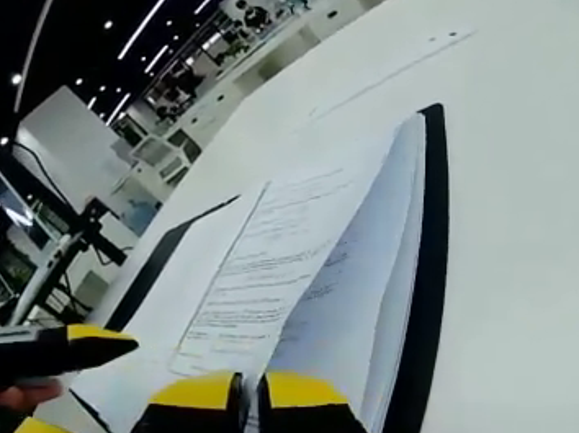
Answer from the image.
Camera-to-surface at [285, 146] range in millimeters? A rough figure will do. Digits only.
467
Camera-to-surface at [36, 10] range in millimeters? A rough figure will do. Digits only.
2456
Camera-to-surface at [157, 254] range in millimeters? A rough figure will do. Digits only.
529
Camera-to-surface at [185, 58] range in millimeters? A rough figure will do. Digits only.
5109
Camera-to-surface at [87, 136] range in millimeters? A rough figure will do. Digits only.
4083
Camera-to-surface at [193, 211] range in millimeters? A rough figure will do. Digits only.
559
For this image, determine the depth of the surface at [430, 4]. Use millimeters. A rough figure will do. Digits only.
505
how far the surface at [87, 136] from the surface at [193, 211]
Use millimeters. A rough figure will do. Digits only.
4509
